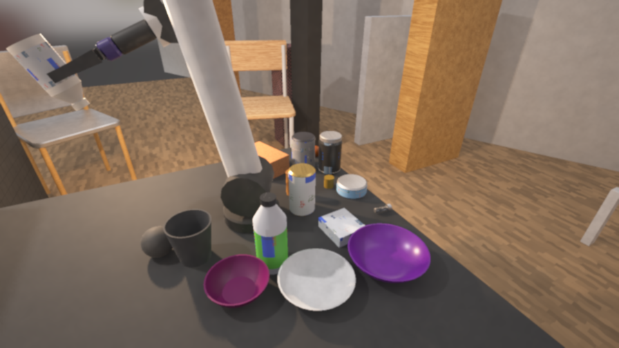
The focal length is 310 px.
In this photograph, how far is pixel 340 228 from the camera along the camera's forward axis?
27.49 inches

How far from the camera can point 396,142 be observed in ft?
7.363

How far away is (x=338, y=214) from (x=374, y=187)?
137.5 centimetres

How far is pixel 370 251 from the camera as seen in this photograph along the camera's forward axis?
66.7 cm

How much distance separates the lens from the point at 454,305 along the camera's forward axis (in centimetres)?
55.7

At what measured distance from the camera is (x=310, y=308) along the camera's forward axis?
0.517 m

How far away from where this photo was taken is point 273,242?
574 millimetres

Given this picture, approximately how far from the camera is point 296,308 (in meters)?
0.549

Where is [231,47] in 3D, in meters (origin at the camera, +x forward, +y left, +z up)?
(2.088, 0.535, 0.860)

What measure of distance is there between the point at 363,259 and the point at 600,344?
1.179m

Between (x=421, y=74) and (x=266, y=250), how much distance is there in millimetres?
1705

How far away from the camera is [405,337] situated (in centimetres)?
50.4

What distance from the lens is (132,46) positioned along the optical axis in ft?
2.078

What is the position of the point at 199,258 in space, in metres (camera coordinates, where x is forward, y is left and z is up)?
(0.621, 0.224, -0.172)

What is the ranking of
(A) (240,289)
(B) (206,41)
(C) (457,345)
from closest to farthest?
(C) (457,345)
(B) (206,41)
(A) (240,289)

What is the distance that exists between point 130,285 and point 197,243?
0.495 ft

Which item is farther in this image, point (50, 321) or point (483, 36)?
point (483, 36)

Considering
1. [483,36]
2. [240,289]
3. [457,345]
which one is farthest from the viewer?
[483,36]

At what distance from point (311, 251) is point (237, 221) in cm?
19.0

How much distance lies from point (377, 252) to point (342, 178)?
268mm

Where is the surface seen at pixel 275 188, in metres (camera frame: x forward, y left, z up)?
(0.890, 0.100, -0.043)

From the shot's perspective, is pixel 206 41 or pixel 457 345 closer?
pixel 457 345

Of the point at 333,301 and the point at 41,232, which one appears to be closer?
the point at 333,301
